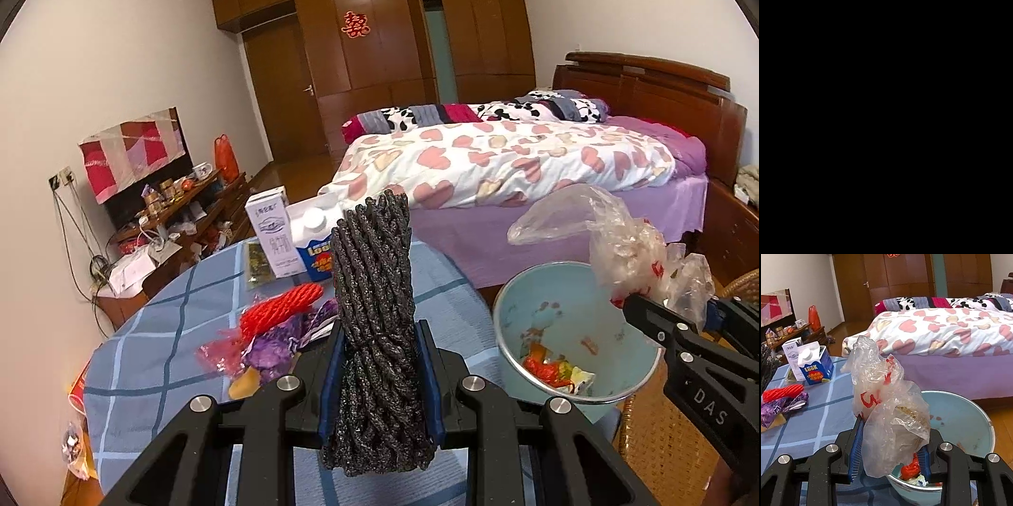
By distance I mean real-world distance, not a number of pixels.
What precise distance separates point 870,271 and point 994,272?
266.1 cm

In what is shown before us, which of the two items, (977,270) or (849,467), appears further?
(977,270)

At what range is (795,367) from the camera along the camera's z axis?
1.452ft

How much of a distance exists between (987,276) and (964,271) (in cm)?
55.0

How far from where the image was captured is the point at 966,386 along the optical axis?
2.812 ft

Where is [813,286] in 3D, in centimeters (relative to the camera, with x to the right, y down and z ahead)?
(-144.0, -180.5, 256.8)

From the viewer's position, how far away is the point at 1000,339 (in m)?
0.693

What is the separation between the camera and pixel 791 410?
0.351 meters

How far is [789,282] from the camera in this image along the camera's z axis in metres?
1.891

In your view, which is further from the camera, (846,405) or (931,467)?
(846,405)

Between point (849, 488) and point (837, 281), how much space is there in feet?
14.173

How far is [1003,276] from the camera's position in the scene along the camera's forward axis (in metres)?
2.028

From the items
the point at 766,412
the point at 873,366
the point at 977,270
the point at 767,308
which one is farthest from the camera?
the point at 977,270

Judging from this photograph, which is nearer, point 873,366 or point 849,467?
point 849,467

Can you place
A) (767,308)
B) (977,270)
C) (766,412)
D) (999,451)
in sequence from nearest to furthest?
(766,412) < (999,451) < (767,308) < (977,270)

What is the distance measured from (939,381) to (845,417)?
2.220ft

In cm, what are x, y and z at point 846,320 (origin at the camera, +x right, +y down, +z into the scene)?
(-107.3, -154.7, 400.7)

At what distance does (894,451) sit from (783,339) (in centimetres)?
179.3

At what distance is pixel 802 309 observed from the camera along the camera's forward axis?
2.334 m

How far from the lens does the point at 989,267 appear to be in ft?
7.657

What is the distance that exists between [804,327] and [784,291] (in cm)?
65.1

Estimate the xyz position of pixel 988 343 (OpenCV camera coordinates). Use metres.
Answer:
(0.523, -0.187, 0.711)

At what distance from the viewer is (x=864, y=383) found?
0.351 ft
